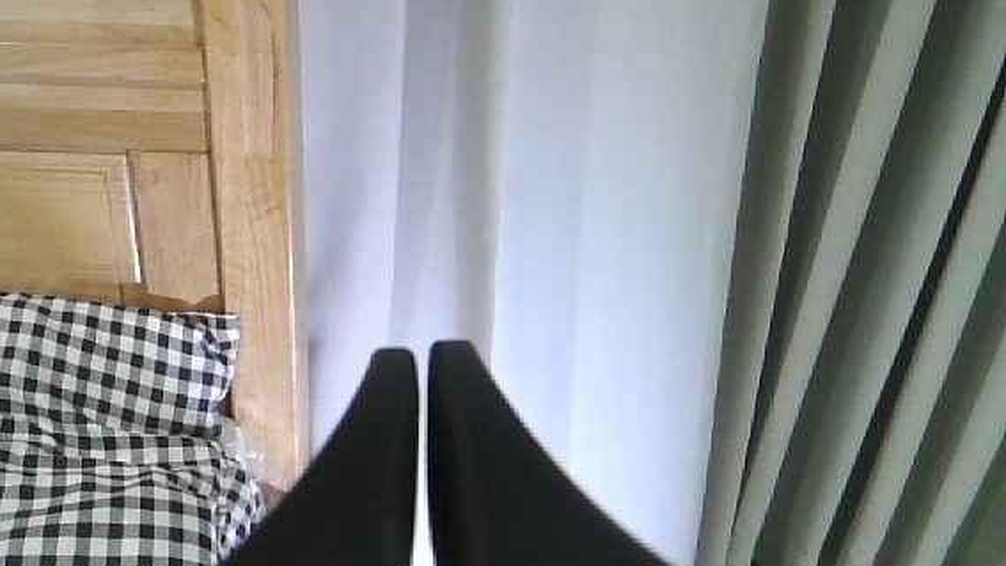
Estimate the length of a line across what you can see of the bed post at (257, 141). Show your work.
Actual size ≈ 6.8 cm
Opposite edges: (209, 145), (298, 139)
Size in pixels = sqrt((298 - 209)^2 + (145 - 139)^2) = 89 px
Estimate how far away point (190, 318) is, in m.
0.748
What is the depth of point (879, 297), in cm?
96.2
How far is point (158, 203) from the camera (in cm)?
71.3
